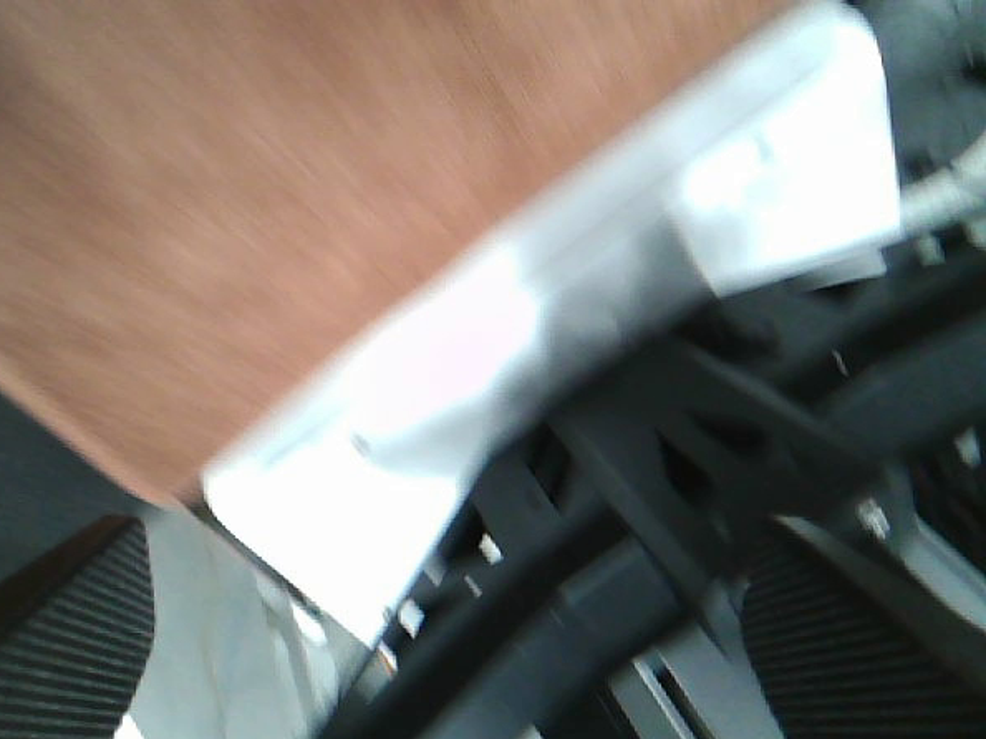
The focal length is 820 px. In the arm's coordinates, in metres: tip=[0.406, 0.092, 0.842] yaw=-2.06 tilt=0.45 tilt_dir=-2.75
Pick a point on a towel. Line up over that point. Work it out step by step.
Towel: at (256, 198)
Going straight down, the gripper lands at: (301, 249)
Gap right in the image ≈ -0.009 m
Gap up in the image ≈ 0.015 m
Image right, in the arm's axes = (cos(yaw), sin(yaw)) = (cos(-2.06), sin(-2.06)) = (-0.470, -0.883)
Image up, in the arm's axes = (-sin(yaw), cos(yaw)) = (0.883, -0.470)
Move = gap right × image right + gap up × image up = -0.009 × (-0.470, -0.883) + 0.015 × (0.883, -0.470) = (0.017, 0.001) m
Target = tip + move = (0.406, 0.092) + (0.017, 0.001) = (0.423, 0.093) m
Distance to move = √(0.017² + 0.001²) = 0.017 m
Already lined up (within 0.02 m)? 0.017 < 0.02, so yes
